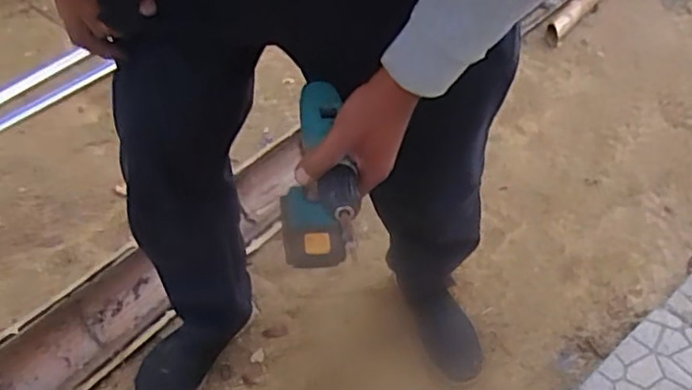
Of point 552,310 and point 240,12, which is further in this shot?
point 552,310

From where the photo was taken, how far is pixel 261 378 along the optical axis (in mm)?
1160

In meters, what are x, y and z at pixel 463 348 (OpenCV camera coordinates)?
(0.232, 0.303, 1.236)

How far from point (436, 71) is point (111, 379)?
871 mm

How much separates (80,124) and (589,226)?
1.258 meters

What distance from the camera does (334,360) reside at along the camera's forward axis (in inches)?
46.78

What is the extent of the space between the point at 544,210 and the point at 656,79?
29.72 inches

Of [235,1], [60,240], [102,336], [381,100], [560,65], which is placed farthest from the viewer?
[560,65]

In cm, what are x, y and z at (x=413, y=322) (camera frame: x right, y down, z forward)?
(13.3, 25.4, 124.9)

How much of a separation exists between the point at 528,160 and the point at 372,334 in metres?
0.716

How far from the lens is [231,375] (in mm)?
1156

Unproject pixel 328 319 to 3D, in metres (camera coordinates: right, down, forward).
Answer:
(-0.035, 0.248, 1.240)

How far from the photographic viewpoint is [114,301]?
1.171 metres

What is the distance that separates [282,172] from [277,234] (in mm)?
166

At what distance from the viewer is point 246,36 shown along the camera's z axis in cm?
70.9

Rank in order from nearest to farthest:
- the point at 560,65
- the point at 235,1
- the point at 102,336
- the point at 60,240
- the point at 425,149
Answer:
the point at 235,1 → the point at 425,149 → the point at 102,336 → the point at 60,240 → the point at 560,65

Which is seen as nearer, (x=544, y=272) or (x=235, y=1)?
(x=235, y=1)

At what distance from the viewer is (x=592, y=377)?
1193 mm

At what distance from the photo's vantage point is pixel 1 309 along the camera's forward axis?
3.918 feet

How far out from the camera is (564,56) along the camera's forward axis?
6.658 feet

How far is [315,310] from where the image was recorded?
125.3 centimetres

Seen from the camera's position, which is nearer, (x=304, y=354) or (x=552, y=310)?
(x=304, y=354)

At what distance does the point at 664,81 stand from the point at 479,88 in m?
1.473
